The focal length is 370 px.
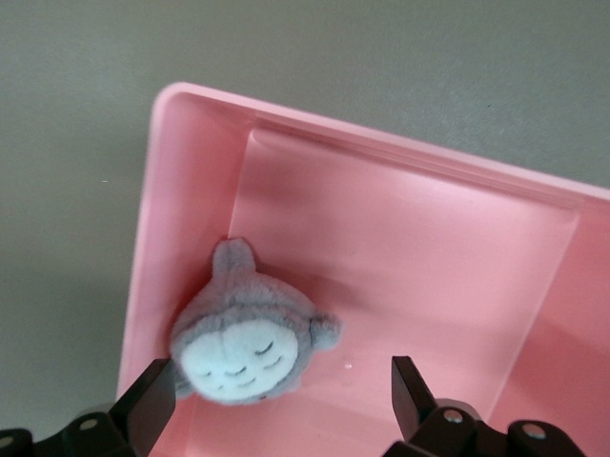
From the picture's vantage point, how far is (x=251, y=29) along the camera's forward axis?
0.230 m

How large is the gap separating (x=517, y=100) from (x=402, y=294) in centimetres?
13.9

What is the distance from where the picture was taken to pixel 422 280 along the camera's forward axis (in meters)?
0.249

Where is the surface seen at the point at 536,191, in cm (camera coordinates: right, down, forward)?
(13.3, -2.2, 21.3)

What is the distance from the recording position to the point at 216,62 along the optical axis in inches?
9.39

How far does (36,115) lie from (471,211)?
314 mm

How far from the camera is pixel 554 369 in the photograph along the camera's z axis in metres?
0.212

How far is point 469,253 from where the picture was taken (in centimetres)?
24.0

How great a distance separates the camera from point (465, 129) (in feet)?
0.729

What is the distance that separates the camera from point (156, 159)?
0.169 metres

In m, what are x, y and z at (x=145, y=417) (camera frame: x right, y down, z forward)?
(-0.054, 0.063, 0.122)

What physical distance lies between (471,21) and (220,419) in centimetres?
33.8

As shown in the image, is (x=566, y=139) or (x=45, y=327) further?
(x=45, y=327)

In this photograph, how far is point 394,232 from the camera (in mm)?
246

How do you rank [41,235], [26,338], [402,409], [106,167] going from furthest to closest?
1. [26,338]
2. [41,235]
3. [106,167]
4. [402,409]

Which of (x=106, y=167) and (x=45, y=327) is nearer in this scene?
(x=106, y=167)

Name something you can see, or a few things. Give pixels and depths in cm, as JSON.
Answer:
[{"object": "pink bin", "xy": [429, 248], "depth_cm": 24.4}]

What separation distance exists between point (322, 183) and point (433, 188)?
71 mm
